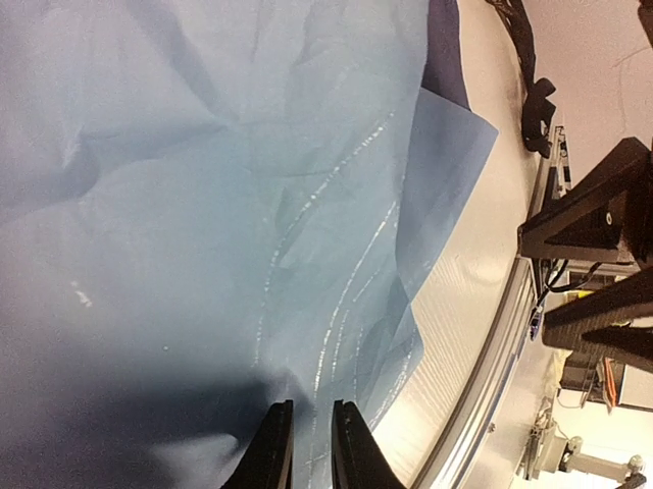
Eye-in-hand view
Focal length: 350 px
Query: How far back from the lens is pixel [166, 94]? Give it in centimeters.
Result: 7.5 cm
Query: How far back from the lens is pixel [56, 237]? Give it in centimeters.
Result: 6.1 cm
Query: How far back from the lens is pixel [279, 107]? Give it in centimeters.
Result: 10.1 cm
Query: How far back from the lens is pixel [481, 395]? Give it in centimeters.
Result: 26.1 cm
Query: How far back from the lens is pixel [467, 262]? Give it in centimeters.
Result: 23.7 cm
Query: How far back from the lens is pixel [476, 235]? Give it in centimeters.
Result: 24.7 cm
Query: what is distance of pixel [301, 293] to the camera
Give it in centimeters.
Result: 11.1 cm
